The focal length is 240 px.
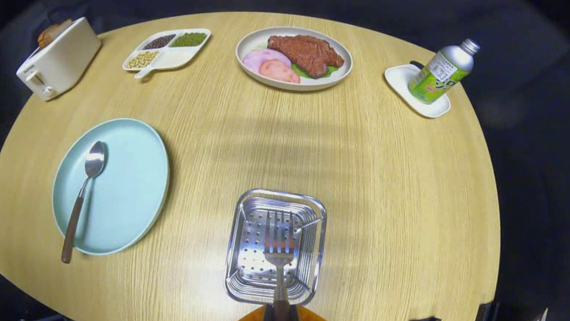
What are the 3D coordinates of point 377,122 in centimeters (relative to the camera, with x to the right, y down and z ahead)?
(14.2, -7.2, 35.4)

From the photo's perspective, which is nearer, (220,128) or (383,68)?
(220,128)

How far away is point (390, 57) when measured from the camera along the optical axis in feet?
1.464

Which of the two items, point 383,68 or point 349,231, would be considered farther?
point 383,68

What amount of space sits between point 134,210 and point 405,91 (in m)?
0.476

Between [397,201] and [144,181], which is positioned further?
[397,201]

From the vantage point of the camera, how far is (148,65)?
0.354 metres

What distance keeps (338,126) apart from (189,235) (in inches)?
10.22

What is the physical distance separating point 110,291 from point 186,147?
24.3 centimetres

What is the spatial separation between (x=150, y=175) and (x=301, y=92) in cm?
25.3

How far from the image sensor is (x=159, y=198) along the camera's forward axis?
0.261m

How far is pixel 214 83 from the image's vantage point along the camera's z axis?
1.184 ft

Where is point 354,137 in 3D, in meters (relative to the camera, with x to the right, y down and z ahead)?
(0.098, -0.040, 0.335)

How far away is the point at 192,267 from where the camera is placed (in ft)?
0.771

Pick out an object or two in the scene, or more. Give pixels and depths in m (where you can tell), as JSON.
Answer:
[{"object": "spoon", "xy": [83, 195], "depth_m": 0.248}, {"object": "wooden table", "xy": [393, 178], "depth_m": 0.314}, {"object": "wire cutlery holder", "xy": [313, 218]}, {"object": "pale blue plate", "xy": [136, 178], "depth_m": 0.272}, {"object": "fork", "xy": [279, 251]}]

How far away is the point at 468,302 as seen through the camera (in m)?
0.237

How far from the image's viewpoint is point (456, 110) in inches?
15.83

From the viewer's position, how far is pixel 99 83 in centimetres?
35.5
